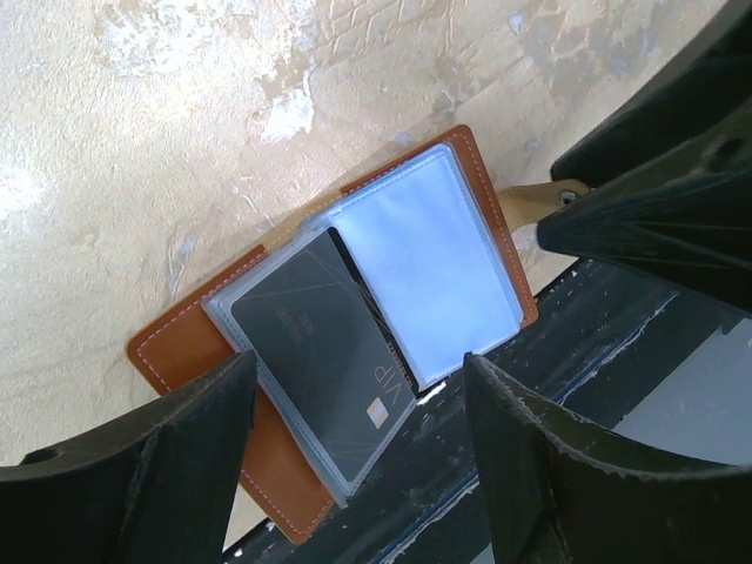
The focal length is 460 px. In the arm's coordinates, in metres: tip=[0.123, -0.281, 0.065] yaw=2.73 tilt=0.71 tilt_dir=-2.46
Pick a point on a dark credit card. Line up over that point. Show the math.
Dark credit card: pixel (317, 341)
Spot straight below the gripper: (336, 338)
Gap right in the image ≈ -0.008 m
Gap up in the image ≈ 0.001 m
Image right, in the arm's axes = (cos(yaw), sin(yaw)) = (cos(2.73), sin(2.73)) = (-0.916, 0.400)
Image up, in the arm's axes = (-sin(yaw), cos(yaw)) = (-0.400, -0.916)
Move = gap right × image right + gap up × image up = -0.008 × (-0.916, 0.400) + 0.001 × (-0.400, -0.916) = (0.007, -0.004) m
Target = tip + move = (0.123, -0.281) + (0.007, -0.004) = (0.130, -0.285) m
Distance to move = √(0.007² + (-0.004)²) = 0.008 m
Lined up before the move (within 0.02 m)? 0.008 < 0.02, so yes
